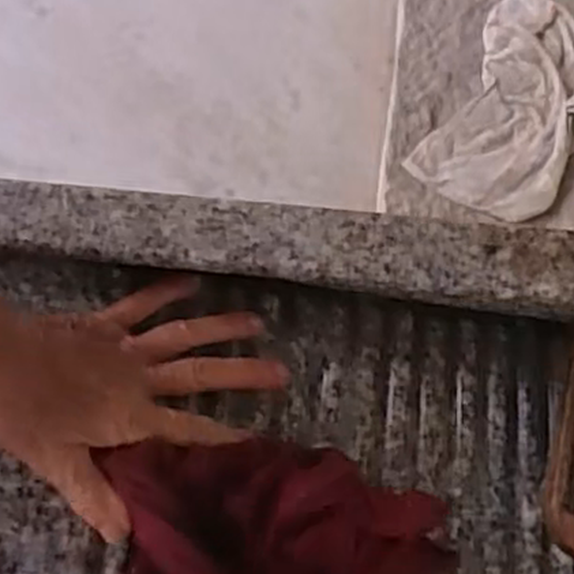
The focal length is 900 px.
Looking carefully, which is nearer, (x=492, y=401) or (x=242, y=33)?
(x=492, y=401)

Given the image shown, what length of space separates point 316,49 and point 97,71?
350mm

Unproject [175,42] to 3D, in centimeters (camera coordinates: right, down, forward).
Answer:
(-17.7, -38.7, 141.2)

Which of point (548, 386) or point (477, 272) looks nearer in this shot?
point (477, 272)

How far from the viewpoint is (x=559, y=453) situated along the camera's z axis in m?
0.478

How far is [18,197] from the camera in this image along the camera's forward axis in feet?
1.564

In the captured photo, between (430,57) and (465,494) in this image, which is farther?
(430,57)

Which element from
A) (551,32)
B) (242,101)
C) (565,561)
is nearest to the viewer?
(565,561)

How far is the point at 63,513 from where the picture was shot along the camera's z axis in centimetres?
46.9

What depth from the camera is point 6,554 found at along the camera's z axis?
1.499ft

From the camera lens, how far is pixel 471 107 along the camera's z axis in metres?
1.217

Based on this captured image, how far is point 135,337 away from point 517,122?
85.5cm

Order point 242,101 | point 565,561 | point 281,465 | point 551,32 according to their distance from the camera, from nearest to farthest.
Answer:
point 281,465 < point 565,561 < point 551,32 < point 242,101

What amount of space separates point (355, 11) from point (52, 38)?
49.0 cm

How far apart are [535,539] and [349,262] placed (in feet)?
0.609

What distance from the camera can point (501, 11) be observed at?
1267 mm

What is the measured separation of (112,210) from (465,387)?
0.222m

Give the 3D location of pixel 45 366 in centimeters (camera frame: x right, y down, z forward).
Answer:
(-11.3, 3.6, 43.4)

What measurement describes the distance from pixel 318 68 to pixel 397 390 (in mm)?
928

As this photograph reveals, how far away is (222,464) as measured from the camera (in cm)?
45.4

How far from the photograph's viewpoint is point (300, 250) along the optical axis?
46.7cm

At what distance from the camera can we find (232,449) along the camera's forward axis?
0.463 meters

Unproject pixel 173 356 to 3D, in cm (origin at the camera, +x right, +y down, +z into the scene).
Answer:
(-5.9, 3.6, 48.3)
